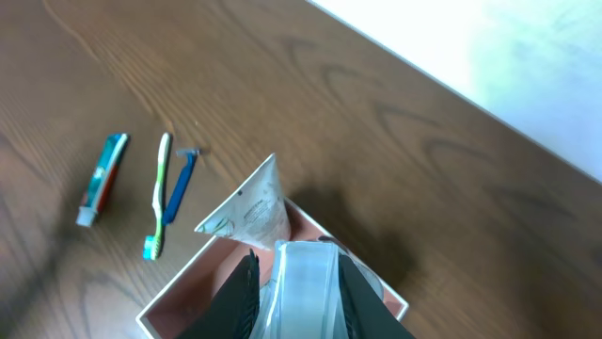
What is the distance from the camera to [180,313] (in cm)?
37.0

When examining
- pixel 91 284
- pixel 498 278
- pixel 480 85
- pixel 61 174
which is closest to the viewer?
pixel 498 278

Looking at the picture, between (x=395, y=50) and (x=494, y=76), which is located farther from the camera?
(x=395, y=50)

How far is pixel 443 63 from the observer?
0.451 metres

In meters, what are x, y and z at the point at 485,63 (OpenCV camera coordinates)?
(0.249, -0.138, 0.401)

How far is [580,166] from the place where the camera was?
41.3cm

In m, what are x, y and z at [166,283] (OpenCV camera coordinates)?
(-0.172, 0.151, 0.396)

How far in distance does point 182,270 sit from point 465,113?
0.442 meters

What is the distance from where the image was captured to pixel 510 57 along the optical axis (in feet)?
1.219

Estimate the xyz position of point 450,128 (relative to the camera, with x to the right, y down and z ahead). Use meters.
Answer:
(0.227, -0.059, 0.453)

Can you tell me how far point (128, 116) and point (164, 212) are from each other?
0.600 ft

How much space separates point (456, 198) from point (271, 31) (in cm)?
40.7

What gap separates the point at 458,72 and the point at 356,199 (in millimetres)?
239

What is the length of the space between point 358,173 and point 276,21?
0.321 m

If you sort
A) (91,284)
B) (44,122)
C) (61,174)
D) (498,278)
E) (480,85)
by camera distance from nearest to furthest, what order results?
1. (498,278)
2. (91,284)
3. (480,85)
4. (61,174)
5. (44,122)

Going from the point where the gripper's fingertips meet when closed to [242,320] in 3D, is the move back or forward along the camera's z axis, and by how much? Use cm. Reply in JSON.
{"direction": "back", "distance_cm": 3.0}

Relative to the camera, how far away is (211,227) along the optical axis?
0.702 ft

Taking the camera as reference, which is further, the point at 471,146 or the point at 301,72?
the point at 301,72

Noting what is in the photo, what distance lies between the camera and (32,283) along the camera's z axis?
40.6 cm

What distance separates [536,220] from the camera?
399mm

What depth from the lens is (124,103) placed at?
504mm

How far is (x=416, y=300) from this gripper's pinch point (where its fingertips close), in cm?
33.9

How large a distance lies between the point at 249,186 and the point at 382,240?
0.801 ft

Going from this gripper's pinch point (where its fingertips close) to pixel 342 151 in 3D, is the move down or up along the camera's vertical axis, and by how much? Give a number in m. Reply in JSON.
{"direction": "up", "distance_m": 0.060}

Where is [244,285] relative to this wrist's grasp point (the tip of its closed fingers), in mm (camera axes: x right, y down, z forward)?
(-13, -7, -23)

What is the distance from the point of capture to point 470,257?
387 mm

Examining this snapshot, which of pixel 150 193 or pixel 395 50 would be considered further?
pixel 395 50
